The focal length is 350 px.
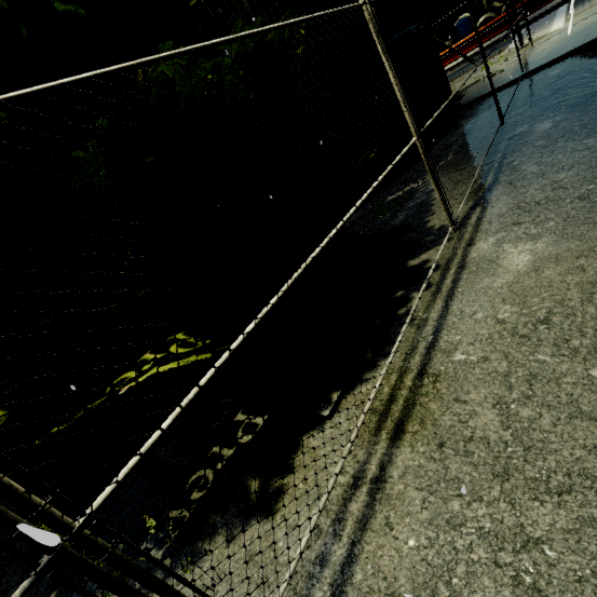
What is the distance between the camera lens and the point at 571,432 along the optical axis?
7.77ft

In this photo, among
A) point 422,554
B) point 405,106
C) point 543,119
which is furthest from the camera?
point 543,119

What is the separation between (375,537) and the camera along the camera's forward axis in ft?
7.43

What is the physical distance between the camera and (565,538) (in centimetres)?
184

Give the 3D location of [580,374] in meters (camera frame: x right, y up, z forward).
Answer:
(2.24, -0.60, 2.64)

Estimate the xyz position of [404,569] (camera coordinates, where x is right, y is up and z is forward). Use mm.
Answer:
(653, -1669, 2051)

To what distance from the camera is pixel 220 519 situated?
311cm

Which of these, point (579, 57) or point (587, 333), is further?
point (579, 57)

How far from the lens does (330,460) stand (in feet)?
9.73

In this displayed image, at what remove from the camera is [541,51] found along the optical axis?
12.4m

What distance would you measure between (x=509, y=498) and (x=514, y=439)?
0.49 meters

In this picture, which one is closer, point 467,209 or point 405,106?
point 405,106

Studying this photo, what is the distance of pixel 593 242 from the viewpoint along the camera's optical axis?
3428 millimetres

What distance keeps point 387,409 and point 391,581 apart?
50.7 inches

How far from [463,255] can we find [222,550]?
419 centimetres

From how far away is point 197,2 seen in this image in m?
7.10

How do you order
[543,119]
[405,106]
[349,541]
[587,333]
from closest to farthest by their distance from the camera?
[349,541] < [587,333] < [405,106] < [543,119]

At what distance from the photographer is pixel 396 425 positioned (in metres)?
2.88

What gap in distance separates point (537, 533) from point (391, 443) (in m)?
1.07

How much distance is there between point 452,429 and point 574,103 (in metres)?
7.81

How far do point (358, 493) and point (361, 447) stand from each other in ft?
1.32

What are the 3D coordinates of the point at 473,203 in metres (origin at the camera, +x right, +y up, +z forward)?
(2.87, 1.54, 5.59)
